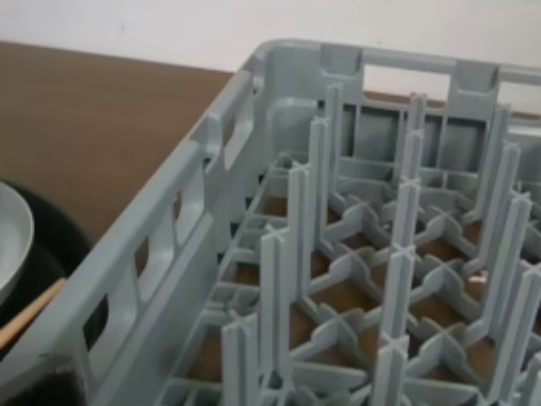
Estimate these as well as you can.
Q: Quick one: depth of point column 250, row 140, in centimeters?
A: 38.8 centimeters.
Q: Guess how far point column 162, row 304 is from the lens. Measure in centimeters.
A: 27.6 centimeters.
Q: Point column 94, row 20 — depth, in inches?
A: 25.8 inches.
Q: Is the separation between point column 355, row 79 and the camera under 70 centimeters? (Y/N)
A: Y.
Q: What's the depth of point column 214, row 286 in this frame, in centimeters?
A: 34.4 centimeters.
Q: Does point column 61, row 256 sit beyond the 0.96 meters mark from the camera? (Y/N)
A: N.
